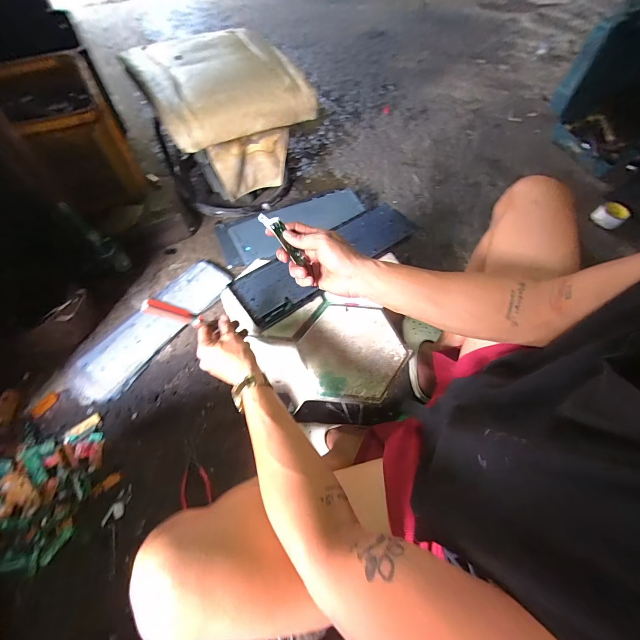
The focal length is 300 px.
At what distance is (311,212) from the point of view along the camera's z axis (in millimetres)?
991

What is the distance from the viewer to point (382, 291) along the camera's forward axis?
0.403 meters

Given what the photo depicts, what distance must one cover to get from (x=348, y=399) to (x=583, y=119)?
1492 mm

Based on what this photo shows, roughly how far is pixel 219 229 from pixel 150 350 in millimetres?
397

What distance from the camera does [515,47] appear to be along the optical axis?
1701 millimetres

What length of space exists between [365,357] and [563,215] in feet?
1.268

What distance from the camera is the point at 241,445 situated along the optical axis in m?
0.724

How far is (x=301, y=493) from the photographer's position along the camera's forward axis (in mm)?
300

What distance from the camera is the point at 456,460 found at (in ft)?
1.016

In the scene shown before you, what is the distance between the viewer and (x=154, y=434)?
0.709 m

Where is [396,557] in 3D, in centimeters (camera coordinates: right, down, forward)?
(5.5, 17.3, 21.6)

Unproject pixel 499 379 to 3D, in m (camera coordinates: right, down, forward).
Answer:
(0.238, 0.078, 0.393)

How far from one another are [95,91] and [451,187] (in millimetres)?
1269

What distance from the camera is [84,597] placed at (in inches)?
21.64

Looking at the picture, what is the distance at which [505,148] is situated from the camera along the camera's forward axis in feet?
4.034

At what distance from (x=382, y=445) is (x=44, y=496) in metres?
0.714

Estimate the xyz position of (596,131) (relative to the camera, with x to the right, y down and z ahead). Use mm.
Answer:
(1063, -726, 1146)

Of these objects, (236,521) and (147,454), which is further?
(147,454)

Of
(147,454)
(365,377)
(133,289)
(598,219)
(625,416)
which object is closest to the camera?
(625,416)

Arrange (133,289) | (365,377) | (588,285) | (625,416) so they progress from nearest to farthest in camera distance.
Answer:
1. (625,416)
2. (588,285)
3. (365,377)
4. (133,289)

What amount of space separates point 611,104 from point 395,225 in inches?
46.07

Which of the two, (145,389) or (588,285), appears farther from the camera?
(145,389)

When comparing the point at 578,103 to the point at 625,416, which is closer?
the point at 625,416
